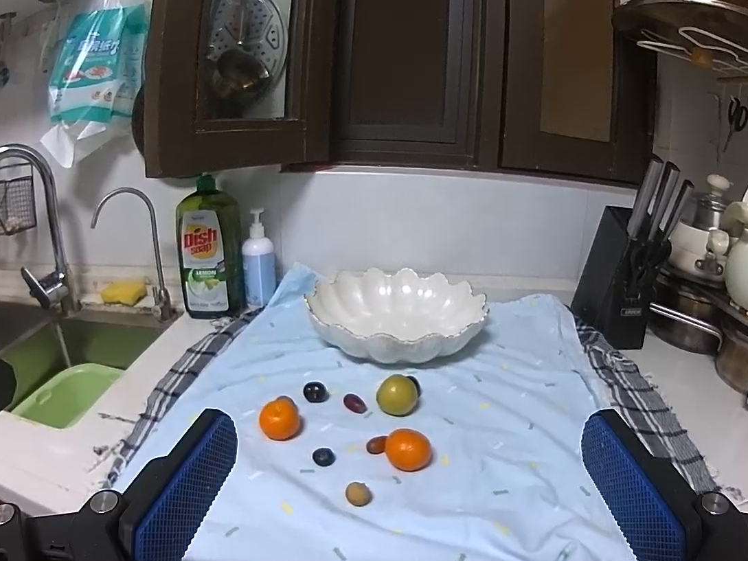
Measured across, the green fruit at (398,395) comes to fifty-one millimetres.
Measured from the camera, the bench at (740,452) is three hundred eighty-six millimetres away.
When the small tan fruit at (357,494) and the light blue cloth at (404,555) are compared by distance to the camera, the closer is the light blue cloth.
